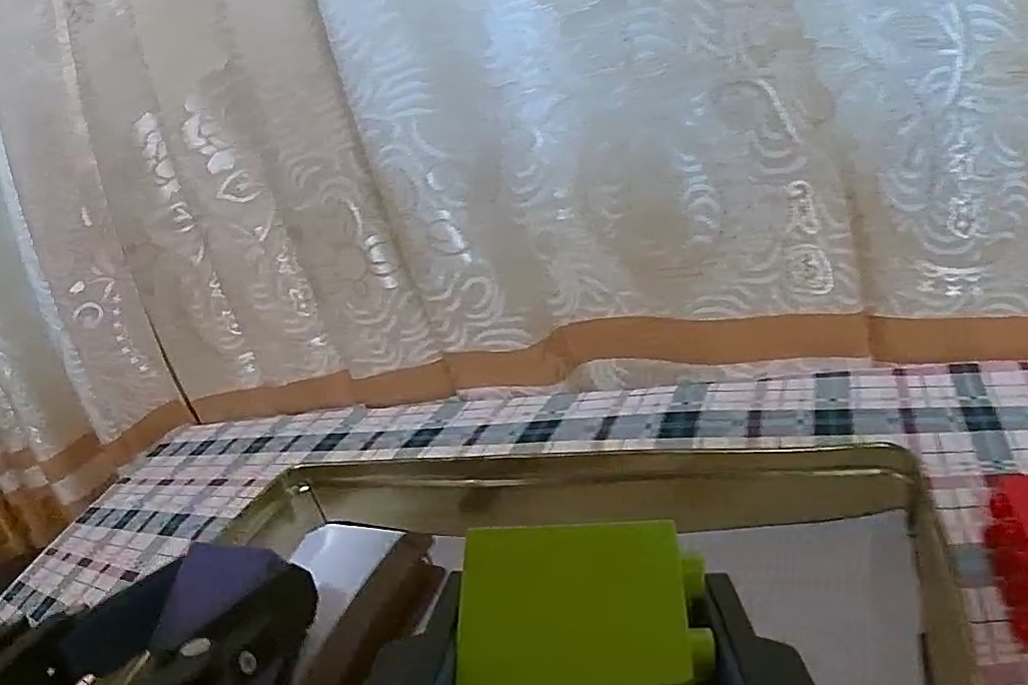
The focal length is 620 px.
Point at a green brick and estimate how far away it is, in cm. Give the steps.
Location: (575, 633)
Opposite edges: (457, 634), (687, 624)
Apparent span = √((687 − 457)² + (634 − 624)²) = 230 px
Actual span ≈ 3.7 cm
Distance from the camera = focal length × actual span ÷ apparent span = 620 × 3.7 ÷ 230 = 10.0 cm
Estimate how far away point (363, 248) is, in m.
0.384
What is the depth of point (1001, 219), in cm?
27.2
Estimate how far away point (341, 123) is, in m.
0.329
